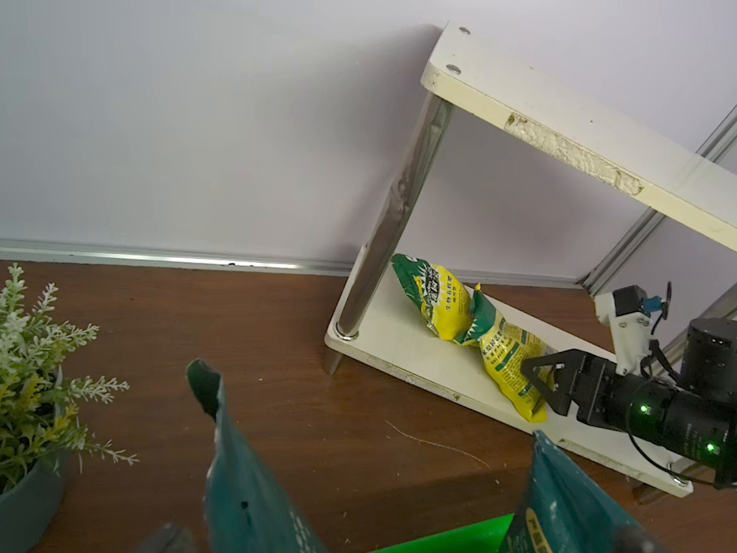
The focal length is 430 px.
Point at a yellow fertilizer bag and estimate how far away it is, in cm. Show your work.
Location: (508, 344)
Edges: (491, 376), (528, 333)
Size in the image = √((528 - 491)² + (376 - 333)²) = 57 px
Real size ≈ 7.0 cm
Depth = focal length × real size / size in the image = 430 × 7.0 / 57 = 52.8 cm
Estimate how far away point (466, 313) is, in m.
0.550
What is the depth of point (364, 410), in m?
0.511
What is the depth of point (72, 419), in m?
0.271
